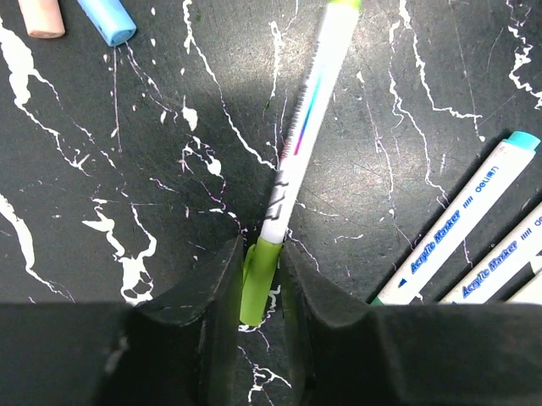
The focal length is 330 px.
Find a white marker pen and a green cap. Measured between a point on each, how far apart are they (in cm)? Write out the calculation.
White marker pen: at (514, 152), depth: about 13.1 cm
Green cap: at (262, 255), depth: about 14.1 cm
Difference across the image: about 10.9 cm
Depth difference = 14.1 - 13.1 = 1.0 cm
Total distance = sqrt(difference across the image^2 + depth difference^2) = sqrt(10.9^2 + 1.0^2) = 10.9 cm
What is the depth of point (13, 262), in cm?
15.0
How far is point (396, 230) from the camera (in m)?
0.150
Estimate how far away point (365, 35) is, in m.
0.126
